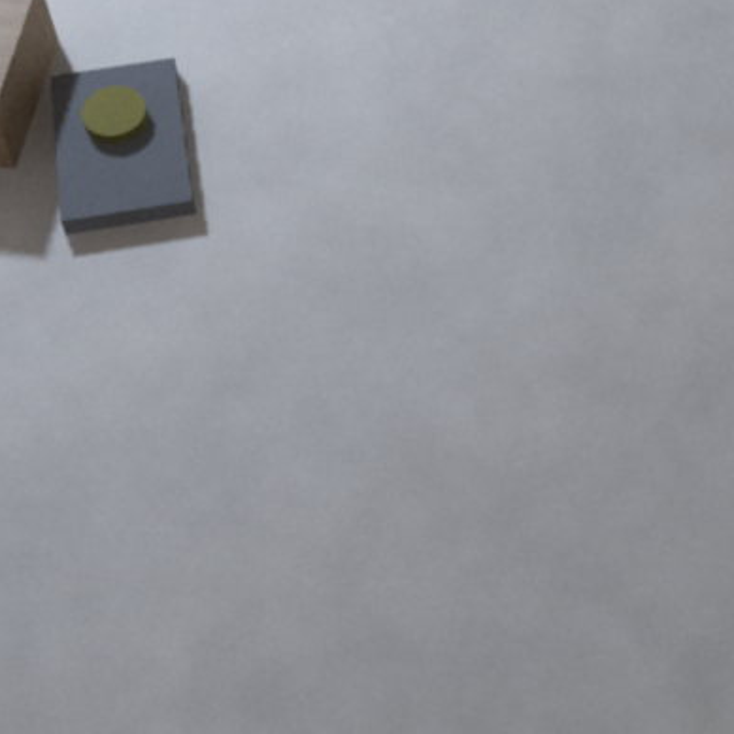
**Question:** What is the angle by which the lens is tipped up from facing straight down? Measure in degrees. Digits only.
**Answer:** 29

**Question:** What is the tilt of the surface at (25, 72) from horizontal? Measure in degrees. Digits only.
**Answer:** 90

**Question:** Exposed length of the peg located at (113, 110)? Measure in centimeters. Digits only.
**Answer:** 0.8

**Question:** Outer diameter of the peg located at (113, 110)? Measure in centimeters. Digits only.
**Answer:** 3.6

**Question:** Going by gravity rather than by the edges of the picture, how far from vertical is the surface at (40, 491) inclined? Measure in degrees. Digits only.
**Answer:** 90

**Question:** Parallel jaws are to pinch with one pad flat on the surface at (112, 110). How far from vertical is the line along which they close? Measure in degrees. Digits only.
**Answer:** 0

